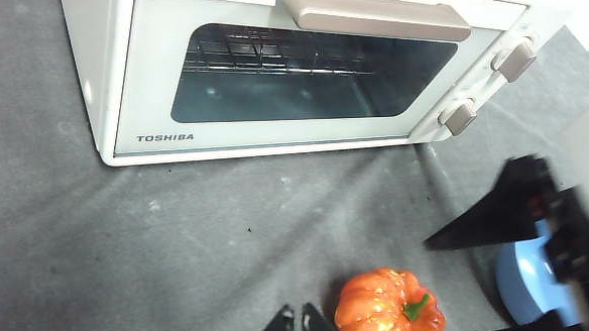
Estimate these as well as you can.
1. If this photo were cropped to just its right half, would most of the orange pumpkin survive the crop?
Yes
2. To get farther from the orange pumpkin, which way should the gripper slide sideways in the camera's view, left or right?
Left
